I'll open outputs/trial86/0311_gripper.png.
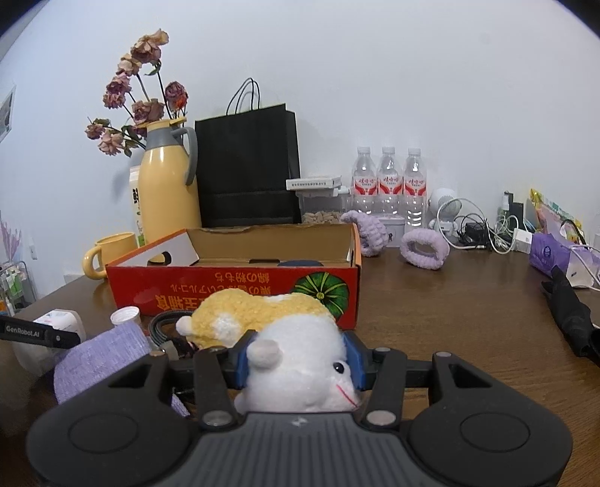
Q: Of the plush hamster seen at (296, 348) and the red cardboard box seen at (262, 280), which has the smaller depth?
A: the plush hamster
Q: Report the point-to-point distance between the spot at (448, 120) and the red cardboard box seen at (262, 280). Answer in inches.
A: ~25.1 inches
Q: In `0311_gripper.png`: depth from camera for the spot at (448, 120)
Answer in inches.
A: ~22.1 inches
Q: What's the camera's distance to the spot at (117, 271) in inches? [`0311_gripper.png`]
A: ~11.9 inches
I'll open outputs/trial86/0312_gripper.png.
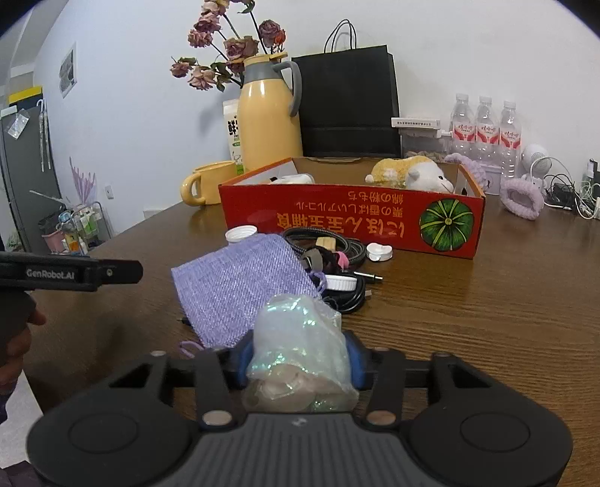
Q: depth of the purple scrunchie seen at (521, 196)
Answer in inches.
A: ~14.0 inches
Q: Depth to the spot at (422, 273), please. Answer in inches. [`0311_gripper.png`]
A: ~16.6 inches
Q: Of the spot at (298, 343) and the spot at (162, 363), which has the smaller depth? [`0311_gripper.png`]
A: the spot at (162, 363)
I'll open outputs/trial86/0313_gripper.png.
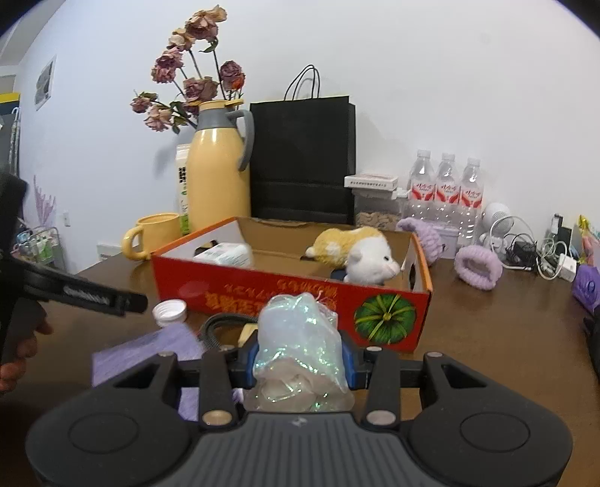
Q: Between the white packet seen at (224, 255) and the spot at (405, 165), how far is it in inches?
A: ~19.4 inches
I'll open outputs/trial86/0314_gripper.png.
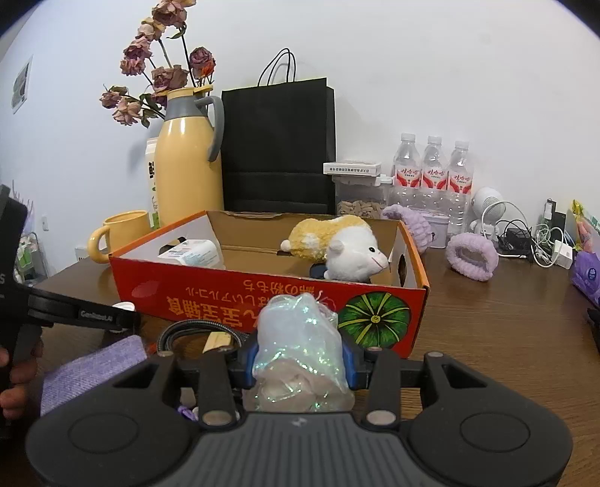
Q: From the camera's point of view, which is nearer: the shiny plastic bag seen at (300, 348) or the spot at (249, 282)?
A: the shiny plastic bag seen at (300, 348)
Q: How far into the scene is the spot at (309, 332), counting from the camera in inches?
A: ~4.3 inches
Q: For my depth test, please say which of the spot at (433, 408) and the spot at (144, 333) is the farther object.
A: the spot at (144, 333)
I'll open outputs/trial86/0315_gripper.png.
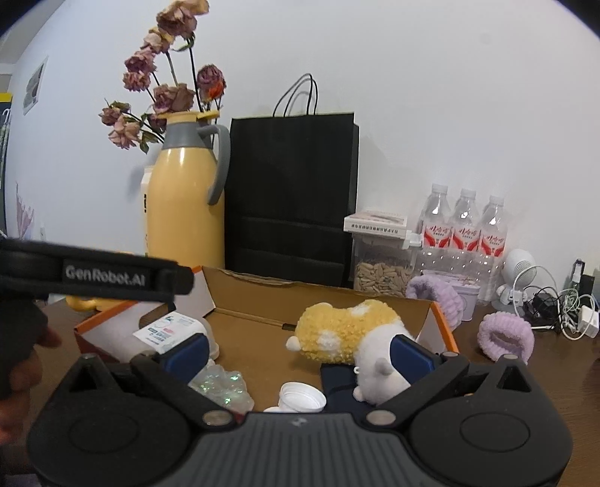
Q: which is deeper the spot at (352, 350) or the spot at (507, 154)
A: the spot at (507, 154)
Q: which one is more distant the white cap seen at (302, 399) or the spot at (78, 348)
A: the spot at (78, 348)
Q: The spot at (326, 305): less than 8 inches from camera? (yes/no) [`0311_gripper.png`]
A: no
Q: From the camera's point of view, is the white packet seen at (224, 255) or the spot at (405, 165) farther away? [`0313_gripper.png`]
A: the spot at (405, 165)
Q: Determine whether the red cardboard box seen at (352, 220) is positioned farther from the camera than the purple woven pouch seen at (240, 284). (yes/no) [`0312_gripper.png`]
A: yes
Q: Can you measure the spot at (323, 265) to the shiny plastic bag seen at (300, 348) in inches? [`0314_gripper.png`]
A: ~9.4 inches
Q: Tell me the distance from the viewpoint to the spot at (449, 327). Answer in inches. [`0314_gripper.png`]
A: ~10.2 inches
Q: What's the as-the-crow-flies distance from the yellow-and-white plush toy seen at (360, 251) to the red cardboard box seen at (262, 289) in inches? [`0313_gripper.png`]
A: ~4.6 inches
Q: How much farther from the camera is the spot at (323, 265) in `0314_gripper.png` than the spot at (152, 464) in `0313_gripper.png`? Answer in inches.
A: 11.8 inches
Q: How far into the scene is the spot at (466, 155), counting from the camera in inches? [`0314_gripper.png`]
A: ~19.5 inches
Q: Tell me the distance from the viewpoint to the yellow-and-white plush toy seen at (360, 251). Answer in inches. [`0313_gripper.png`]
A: ~12.2 inches
